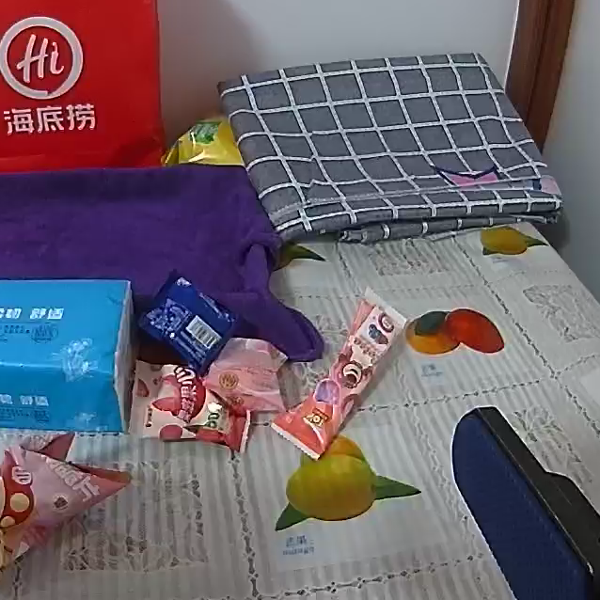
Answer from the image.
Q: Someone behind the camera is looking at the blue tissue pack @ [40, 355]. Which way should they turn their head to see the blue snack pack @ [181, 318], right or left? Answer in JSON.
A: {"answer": "right"}
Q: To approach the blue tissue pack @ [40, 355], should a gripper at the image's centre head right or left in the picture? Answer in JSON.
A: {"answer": "left"}
